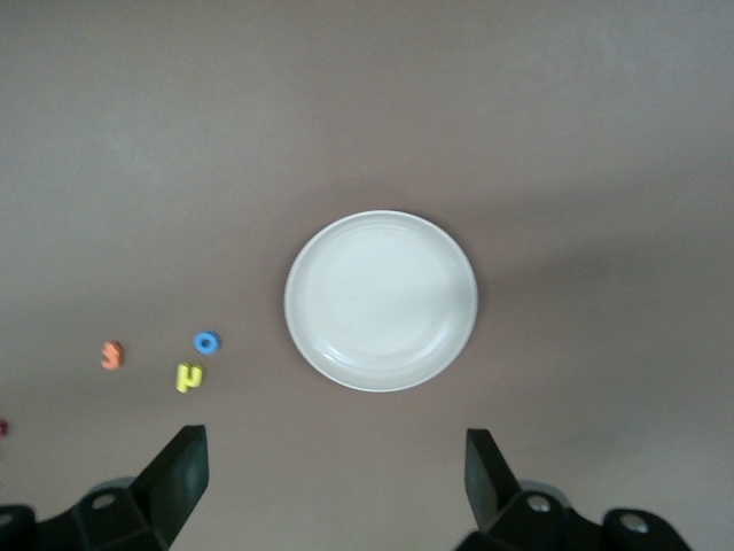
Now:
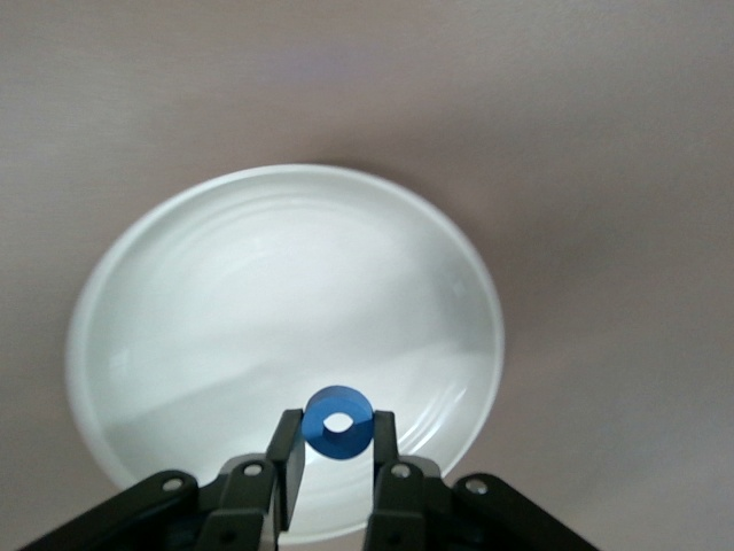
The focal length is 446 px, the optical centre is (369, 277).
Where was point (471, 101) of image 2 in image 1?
[476, 188]
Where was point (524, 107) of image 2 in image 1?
[501, 193]
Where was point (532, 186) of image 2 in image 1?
[503, 230]
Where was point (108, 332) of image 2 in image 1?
[303, 270]
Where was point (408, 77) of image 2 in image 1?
[448, 175]
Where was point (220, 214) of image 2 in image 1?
[359, 225]
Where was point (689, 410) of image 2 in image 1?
[591, 366]
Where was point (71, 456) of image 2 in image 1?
[268, 329]
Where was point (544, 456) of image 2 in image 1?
[502, 378]
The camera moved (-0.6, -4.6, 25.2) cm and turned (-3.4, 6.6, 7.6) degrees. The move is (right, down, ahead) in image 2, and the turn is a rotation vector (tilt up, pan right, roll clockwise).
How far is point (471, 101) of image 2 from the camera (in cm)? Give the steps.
In image 1: (476, 188)
Lens distortion: small
Without the rotation = (476, 188) rotated by (3.4, -6.6, -7.6) degrees = (410, 152)
Parallax in x = 410 − 471 = -61 px
Pixels from centre = 410 − 369 = 41 px
Depth = (focal length × move right − pixels from centre × move ahead) ÷ parallax = (446 × (-0.6) − 41 × 25.2) ÷ (-61) = (-267.6 − 1033.2) ÷ (-61) = -1300.8 ÷ (-61) = 21.3 cm
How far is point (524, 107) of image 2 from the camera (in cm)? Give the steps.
In image 1: (501, 193)
Lens distortion: small
Without the rotation = (501, 193) rotated by (3.4, -6.6, -7.6) degrees = (435, 155)
Parallax in x = 435 − 524 = -89 px
Pixels from centre = 435 − 369 = 66 px
Depth = (focal length × move right − pixels from centre × move ahead) ÷ parallax = (446 × (-0.6) − 66 × 25.2) ÷ (-89) = (-267.6 − 1663.2) ÷ (-89) = -1930.8 ÷ (-89) = 21.7 cm
